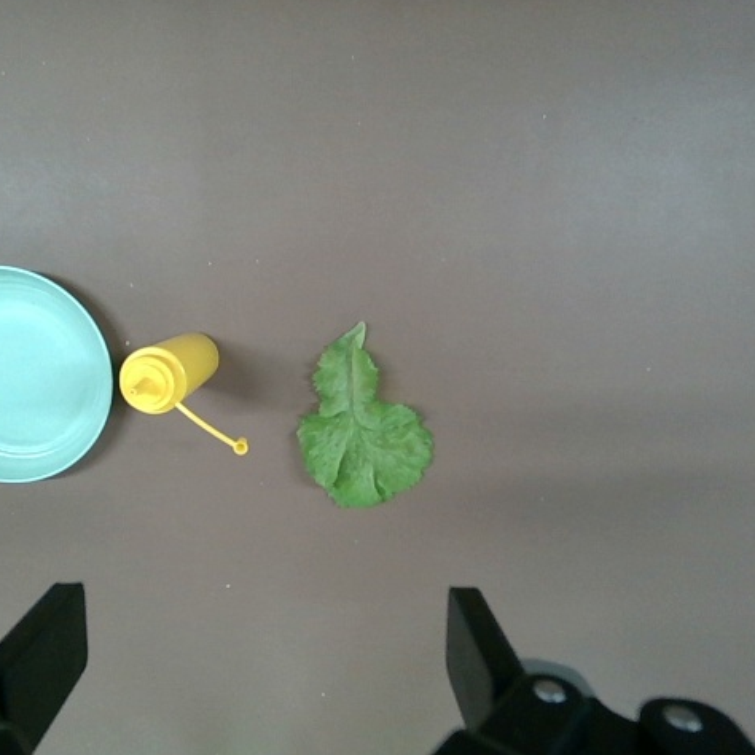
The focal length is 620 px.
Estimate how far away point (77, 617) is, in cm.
14.3
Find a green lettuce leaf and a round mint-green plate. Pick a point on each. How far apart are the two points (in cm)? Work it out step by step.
Green lettuce leaf: at (367, 446), depth ~ 56.5 cm
Round mint-green plate: at (2, 359), depth ~ 56.5 cm
Gap in the image plane ~ 34.5 cm
Depth gap = 56.5 - 56.5 = 0.0 cm
Straight-line distance = sqrt(gap in the image plane**2 + depth gap**2) = sqrt(34.5**2 + 0.0**2) = 34.5 cm
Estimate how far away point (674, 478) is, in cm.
57.1
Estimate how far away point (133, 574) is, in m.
0.605
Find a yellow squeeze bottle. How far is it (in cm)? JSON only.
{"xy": [161, 373], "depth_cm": 41.8}
